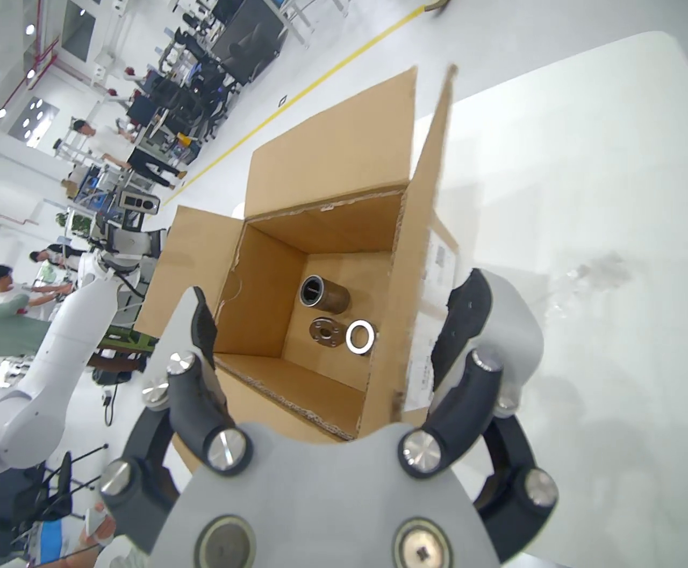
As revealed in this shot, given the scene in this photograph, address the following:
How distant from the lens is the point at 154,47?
4.291m

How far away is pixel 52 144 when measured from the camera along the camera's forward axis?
4557mm

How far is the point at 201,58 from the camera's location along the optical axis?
11.426 ft

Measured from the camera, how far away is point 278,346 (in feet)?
1.682

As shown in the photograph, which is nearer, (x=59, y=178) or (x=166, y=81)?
(x=166, y=81)

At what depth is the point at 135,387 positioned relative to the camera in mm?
2518

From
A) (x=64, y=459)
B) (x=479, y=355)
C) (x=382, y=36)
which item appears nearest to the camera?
(x=479, y=355)

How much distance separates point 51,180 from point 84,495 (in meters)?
5.281

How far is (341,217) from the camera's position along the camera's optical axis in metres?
0.336

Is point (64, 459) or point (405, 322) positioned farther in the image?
point (64, 459)

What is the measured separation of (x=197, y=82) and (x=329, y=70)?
2.780m

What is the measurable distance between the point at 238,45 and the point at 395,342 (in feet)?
14.569

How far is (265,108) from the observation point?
9.581ft

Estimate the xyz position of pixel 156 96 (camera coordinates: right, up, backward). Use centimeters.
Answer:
(-251.6, 255.0, -355.2)

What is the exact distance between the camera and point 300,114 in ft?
7.445

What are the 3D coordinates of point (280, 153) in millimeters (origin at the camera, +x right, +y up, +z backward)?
(-75, 177, -379)

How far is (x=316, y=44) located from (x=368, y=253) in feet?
10.544

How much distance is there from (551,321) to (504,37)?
5.308ft

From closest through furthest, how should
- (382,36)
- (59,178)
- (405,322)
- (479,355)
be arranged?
(479,355)
(405,322)
(382,36)
(59,178)

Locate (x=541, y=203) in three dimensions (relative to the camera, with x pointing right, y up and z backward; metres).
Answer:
(0.260, 0.085, -0.295)

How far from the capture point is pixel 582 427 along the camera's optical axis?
215mm

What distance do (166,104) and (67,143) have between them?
282.7 centimetres

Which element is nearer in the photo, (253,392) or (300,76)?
(253,392)
